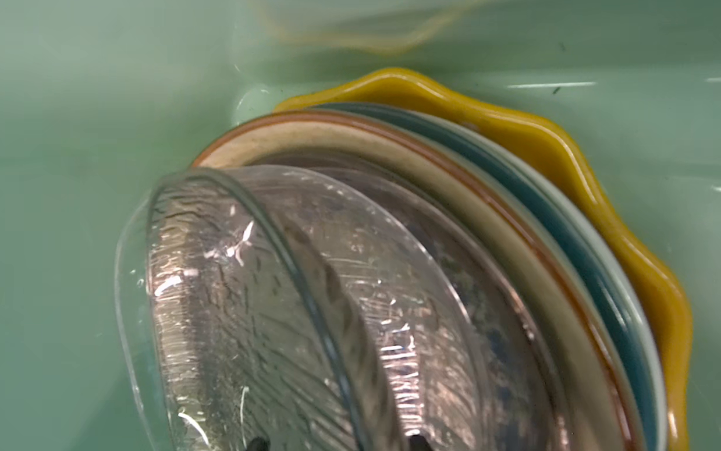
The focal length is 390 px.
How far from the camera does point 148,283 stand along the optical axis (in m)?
0.149

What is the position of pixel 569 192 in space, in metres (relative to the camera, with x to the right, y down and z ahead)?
(0.056, -0.008, 0.111)

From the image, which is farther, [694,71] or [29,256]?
[29,256]

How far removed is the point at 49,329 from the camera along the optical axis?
0.146 meters

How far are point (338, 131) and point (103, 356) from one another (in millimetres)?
145

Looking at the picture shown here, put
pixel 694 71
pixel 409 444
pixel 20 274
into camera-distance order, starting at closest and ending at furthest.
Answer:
pixel 409 444
pixel 694 71
pixel 20 274

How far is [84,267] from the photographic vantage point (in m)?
0.152

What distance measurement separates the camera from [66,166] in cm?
13.9

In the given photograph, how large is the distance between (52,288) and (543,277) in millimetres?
170

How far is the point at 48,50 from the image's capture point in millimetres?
114

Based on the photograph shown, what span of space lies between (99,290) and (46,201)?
41mm

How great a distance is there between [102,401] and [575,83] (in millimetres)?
219

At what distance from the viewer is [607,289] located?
9.3cm

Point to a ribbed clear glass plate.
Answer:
(228, 319)

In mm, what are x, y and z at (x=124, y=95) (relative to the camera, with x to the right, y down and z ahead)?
(-87, -45, 139)

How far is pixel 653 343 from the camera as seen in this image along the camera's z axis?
97 mm

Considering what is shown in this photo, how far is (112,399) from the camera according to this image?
0.559ft

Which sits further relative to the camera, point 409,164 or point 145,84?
point 145,84
